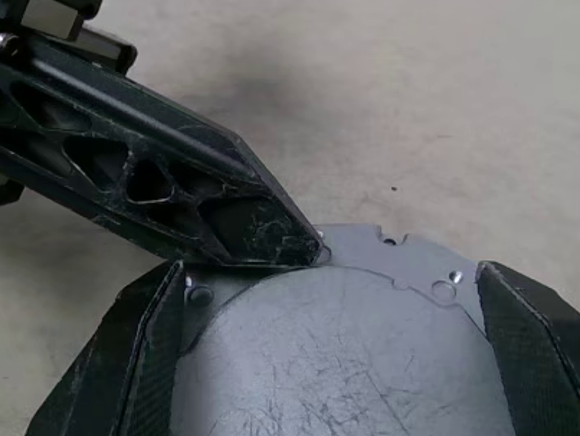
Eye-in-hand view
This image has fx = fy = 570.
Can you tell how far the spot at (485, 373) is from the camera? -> ~97 millimetres
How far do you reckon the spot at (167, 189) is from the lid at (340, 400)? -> ~48 millimetres
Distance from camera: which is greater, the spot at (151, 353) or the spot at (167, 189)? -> the spot at (167, 189)
